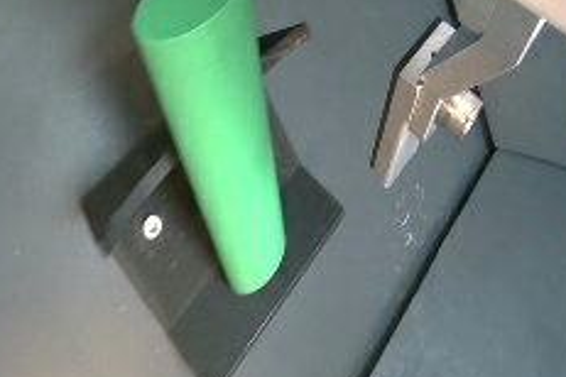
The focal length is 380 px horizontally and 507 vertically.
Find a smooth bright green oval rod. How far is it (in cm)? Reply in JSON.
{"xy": [197, 28], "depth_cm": 11.7}
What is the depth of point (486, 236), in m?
0.366
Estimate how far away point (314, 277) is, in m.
0.292
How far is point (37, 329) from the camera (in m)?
0.196
